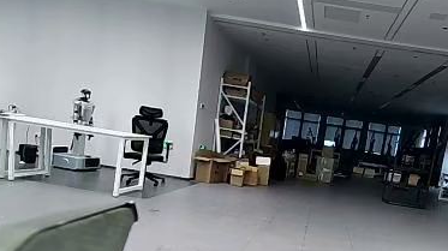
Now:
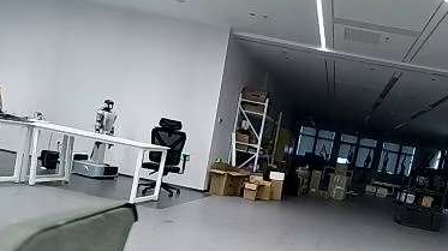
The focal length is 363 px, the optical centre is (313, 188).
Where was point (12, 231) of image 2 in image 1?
on the gripper
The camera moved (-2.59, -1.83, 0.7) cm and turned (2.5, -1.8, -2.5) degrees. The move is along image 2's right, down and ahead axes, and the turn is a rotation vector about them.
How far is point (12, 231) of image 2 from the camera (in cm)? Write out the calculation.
Same point in image 1: it moves with the camera, so can't triangulate
Depth ≈ 6.2 cm
